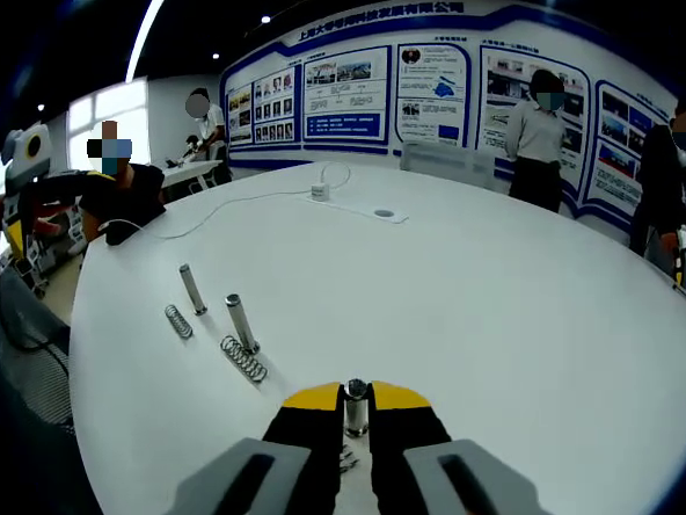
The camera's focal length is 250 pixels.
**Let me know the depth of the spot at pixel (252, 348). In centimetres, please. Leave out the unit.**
18.8

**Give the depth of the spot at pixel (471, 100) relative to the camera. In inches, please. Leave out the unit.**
58.5

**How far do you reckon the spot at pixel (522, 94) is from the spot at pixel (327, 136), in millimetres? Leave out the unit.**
2065

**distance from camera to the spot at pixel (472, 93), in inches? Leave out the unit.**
57.0

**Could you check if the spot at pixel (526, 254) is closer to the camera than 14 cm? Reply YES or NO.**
NO

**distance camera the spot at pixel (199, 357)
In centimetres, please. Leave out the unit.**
17.9

